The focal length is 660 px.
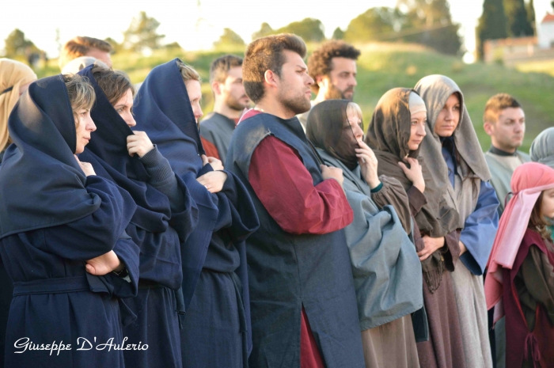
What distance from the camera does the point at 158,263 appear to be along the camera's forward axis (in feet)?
10.5

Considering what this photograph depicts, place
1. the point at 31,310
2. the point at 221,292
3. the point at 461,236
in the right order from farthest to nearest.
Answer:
the point at 461,236 > the point at 221,292 > the point at 31,310

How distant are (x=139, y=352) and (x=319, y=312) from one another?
1239 mm

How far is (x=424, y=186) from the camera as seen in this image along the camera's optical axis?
16.0ft

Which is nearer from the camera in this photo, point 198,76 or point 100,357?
point 100,357

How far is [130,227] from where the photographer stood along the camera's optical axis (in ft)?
10.2

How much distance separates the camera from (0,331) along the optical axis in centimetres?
316

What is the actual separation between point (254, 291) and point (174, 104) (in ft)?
3.99

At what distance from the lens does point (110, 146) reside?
10.8 feet

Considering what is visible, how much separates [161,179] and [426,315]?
2251 mm

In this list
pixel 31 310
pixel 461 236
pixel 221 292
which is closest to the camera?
pixel 31 310

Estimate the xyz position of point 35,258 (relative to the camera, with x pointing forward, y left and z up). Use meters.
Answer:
(2.69, 0.99, -0.30)

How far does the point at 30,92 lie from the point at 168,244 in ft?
3.20

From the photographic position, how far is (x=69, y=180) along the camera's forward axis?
2697 mm

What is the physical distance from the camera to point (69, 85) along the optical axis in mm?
2943

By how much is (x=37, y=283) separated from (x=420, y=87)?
12.6 feet

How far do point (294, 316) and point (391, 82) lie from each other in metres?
29.6

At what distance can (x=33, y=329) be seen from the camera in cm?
264

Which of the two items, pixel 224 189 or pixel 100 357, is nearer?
pixel 100 357

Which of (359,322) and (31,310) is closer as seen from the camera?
(31,310)

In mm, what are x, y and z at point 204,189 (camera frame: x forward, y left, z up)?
(3598, 396, -30)

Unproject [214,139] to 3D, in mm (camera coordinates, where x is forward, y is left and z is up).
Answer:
(5840, 551, 393)

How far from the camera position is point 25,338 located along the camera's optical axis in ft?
8.69
